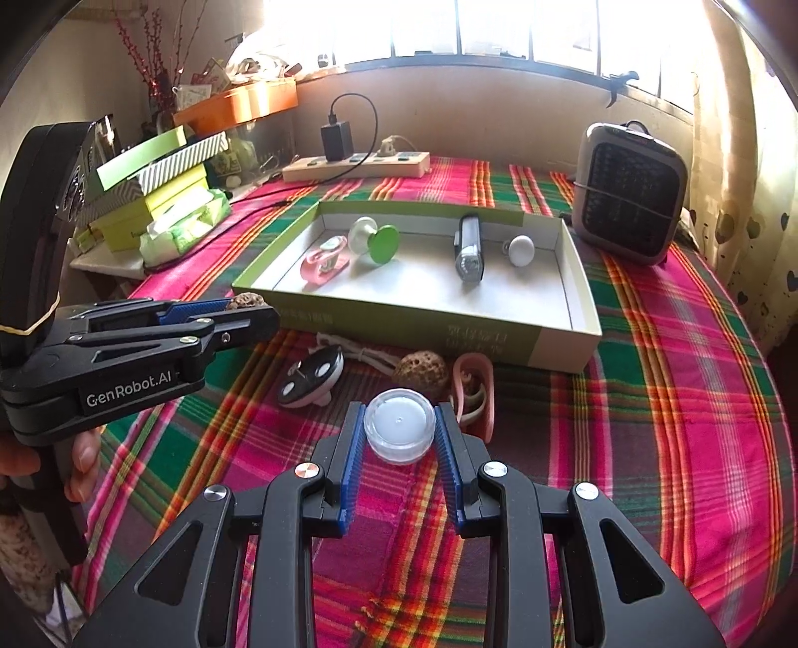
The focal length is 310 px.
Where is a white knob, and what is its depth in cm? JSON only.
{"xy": [519, 248], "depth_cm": 22.9}
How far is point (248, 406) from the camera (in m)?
0.17
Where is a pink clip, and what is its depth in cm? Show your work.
Location: (325, 261)
Edges: (317, 248), (337, 274)
Apparent span = √((337 − 317)² + (274 − 248)²) = 33 px
Actual span ≈ 2.7 cm
Distance = focal length × actual span / apparent span = 310 × 2.7 / 33 = 25.4 cm
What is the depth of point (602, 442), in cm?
13.4
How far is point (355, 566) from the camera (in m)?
0.11
